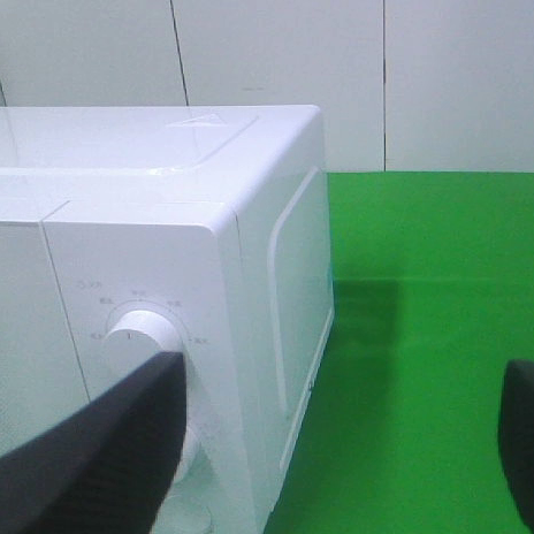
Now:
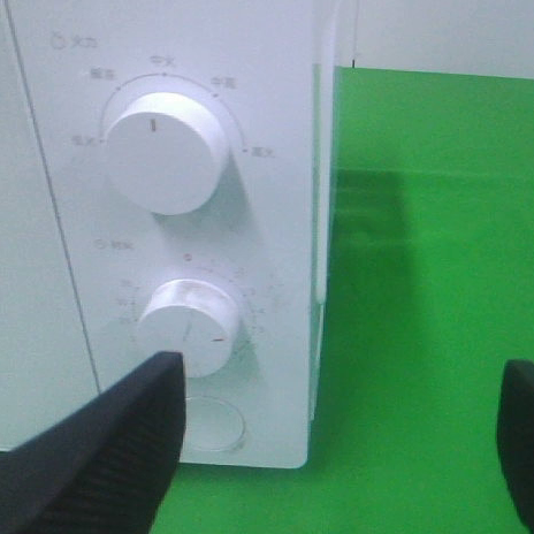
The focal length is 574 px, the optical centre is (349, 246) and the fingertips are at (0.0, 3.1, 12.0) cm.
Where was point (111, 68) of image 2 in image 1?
[110, 297]
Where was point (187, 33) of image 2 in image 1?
[151, 278]
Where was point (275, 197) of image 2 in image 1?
[212, 365]
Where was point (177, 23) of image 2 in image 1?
[145, 273]
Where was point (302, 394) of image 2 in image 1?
[249, 493]
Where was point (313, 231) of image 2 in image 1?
[248, 381]
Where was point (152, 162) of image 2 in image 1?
[130, 355]
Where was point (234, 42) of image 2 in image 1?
[178, 280]
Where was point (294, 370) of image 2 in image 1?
[240, 476]
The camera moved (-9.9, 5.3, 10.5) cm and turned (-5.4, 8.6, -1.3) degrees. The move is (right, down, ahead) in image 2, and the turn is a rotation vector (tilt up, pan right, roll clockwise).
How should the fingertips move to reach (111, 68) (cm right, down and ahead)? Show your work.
Same point in image 1: (110, 297)
Lens distortion: small
Corrected for the turn = (110, 297) rotated by (5.4, -8.6, 1.3) degrees = (2, 238)
Disparity in y = 238 - 68 = 170 px
Pixels from centre = 238 - 246 = -8 px
Depth = (focal length * move down - pixels from centre * move ahead) / disparity = (574 * 5.3 - (-8) * 10.5) / 170 = (3042.2 - (-84)) / 170 = 3126.2 / 170 = 18.4 cm
Right of the camera = (x - centre x) * depth / focal length = (111 - 349) * 18.4 / 574 = -7.6 cm
Down from the camera = (y - centre y) * depth / focal length = (68 - 246) * 18.4 / 574 = -5.7 cm
From the fingertips = (right, down, depth) - fingertips = (-7.6, -5.7, 18.4) - (0.0, 3.1, 12.0) = (-7.6, -8.8, 6.4) cm
Between the fingers? no
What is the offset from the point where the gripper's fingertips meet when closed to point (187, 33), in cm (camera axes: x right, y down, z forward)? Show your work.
Same point in image 1: (151, 278)
Lens distortion: small
Corrected for the turn = (151, 278) rotated by (5.4, -8.6, 1.3) degrees = (48, 218)
Disparity in y = 218 - 33 = 185 px
Pixels from centre = 218 - 246 = -28 px
Depth = (focal length * move down - pixels from centre * move ahead) / disparity = (574 * 5.3 - (-28) * 10.5) / 185 = (3042.2 - (-294)) / 185 = 3336.2 / 185 = 18.0 cm
Right of the camera = (x - centre x) * depth / focal length = (187 - 349) * 18.0 / 574 = -5.1 cm
Down from the camera = (y - centre y) * depth / focal length = (33 - 246) * 18.0 / 574 = -6.7 cm
From the fingertips = (right, down, depth) - fingertips = (-5.1, -6.7, 18.0) - (0.0, 3.1, 12.0) = (-5.1, -9.8, 6.0) cm
Between the fingers? no
